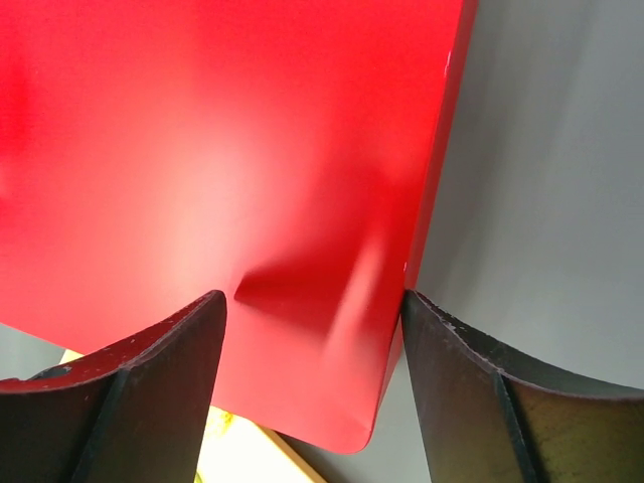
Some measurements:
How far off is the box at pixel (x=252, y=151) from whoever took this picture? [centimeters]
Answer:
Close to 13.7 centimeters.
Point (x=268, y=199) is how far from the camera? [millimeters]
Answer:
Roughly 139 millimeters from the viewpoint.
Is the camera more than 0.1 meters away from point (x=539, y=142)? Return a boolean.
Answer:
true
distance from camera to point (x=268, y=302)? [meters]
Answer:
Close to 0.150 meters.
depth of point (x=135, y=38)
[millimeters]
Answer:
It's 142 millimeters away.
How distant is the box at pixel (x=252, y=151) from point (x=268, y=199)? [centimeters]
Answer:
~1.8 centimeters
